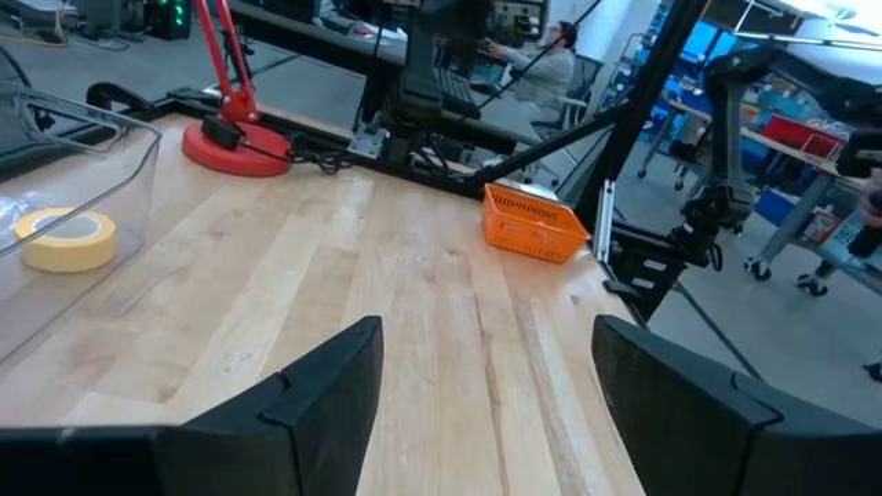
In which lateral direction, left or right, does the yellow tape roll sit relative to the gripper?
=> Left.
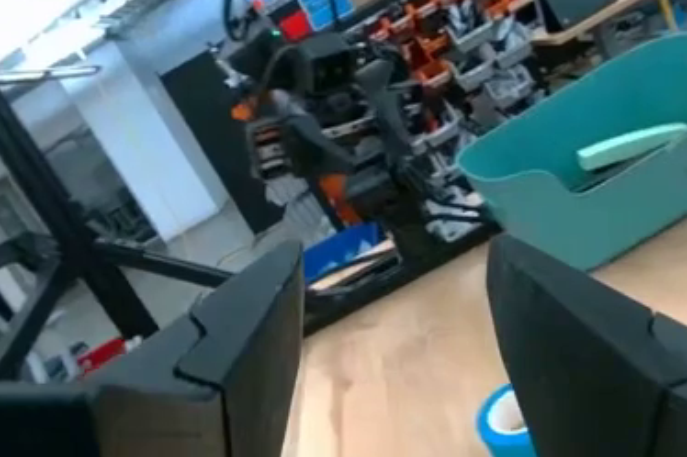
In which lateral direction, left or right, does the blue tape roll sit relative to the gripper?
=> Right.
